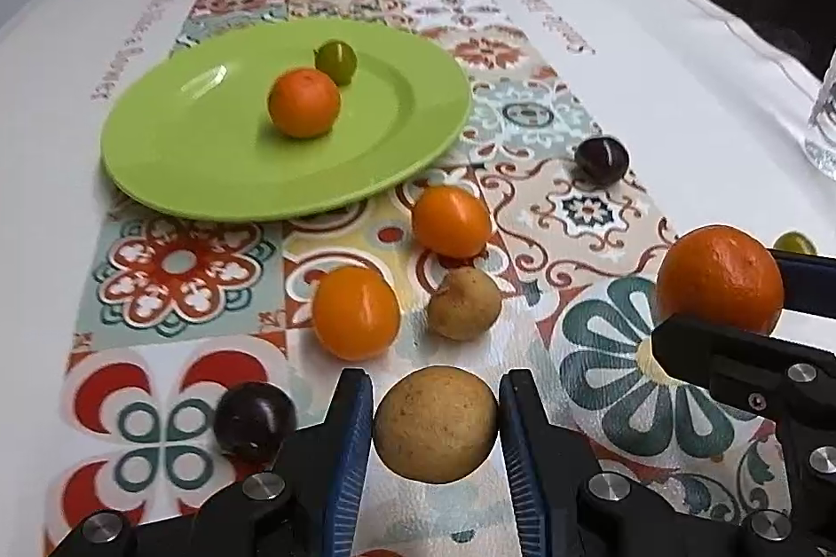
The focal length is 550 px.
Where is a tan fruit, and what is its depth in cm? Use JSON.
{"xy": [433, 429], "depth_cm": 11.2}
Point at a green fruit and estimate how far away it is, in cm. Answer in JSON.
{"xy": [335, 58], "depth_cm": 32.5}
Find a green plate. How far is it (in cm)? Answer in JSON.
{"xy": [192, 141], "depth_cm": 29.1}
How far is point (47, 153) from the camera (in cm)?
29.4
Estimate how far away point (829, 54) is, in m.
1.174
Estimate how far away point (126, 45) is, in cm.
41.0
